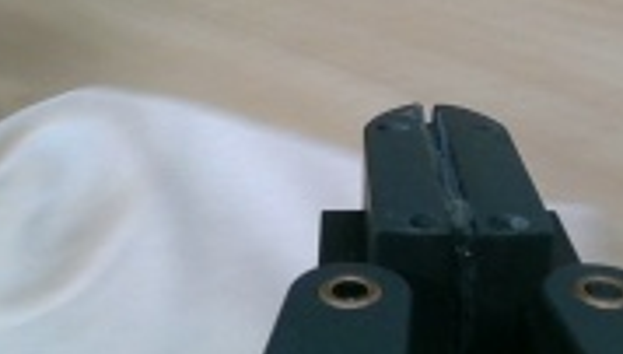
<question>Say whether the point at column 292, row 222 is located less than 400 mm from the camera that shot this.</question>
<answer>yes</answer>
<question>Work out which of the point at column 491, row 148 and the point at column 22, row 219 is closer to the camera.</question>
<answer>point at column 491, row 148</answer>
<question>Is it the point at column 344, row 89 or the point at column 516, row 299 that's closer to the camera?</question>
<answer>point at column 516, row 299</answer>
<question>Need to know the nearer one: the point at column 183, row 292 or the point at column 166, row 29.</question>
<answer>point at column 183, row 292</answer>
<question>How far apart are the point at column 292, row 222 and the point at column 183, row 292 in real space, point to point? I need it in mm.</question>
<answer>31</answer>
